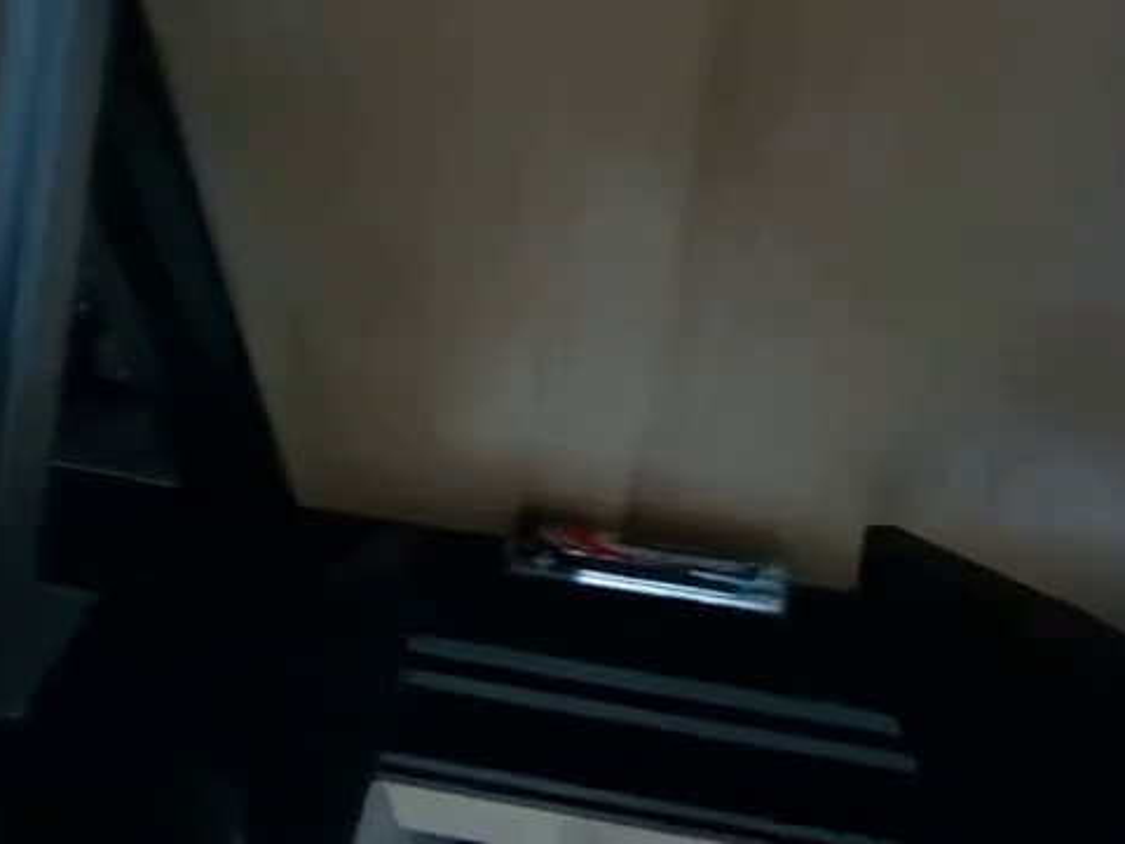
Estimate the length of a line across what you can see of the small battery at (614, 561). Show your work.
True size ≈ 4.6 cm
Endpoints: (509, 543), (786, 591)
Size in the image = √((786 − 509)² + (591 − 543)²) = 281 px
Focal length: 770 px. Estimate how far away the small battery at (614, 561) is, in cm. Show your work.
Distance = focal length × true size / size in the image = 770 × 4.6 / 281 = 12.6 cm
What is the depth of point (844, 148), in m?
0.075
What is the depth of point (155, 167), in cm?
8.8
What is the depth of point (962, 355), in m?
0.091
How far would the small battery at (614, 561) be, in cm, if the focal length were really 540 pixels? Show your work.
Distance = focal length × true size / size in the image = 540 × 4.6 / 281 = 8.8 cm
